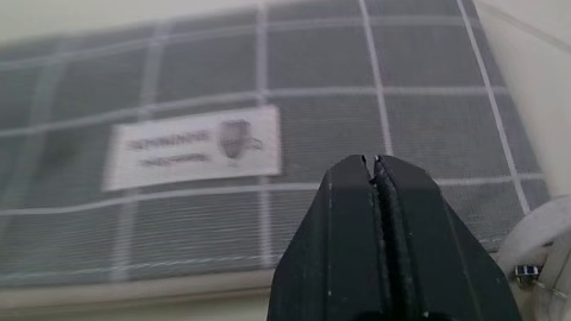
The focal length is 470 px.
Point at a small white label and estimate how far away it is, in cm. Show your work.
Position in the image: (234, 144)
Edge pixels: (109, 156), (278, 139)
Apparent span = √((278 − 109)² + (156 − 139)²) = 170 px
Real span ≈ 6.1 cm
Distance from the camera = focal length × real span ÷ apparent span = 470 × 6.1 ÷ 170 = 16.9 cm
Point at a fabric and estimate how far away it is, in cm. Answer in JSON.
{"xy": [388, 70], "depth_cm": 17.0}
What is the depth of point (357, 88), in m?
0.165
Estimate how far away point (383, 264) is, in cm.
6.5
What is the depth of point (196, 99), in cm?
17.9
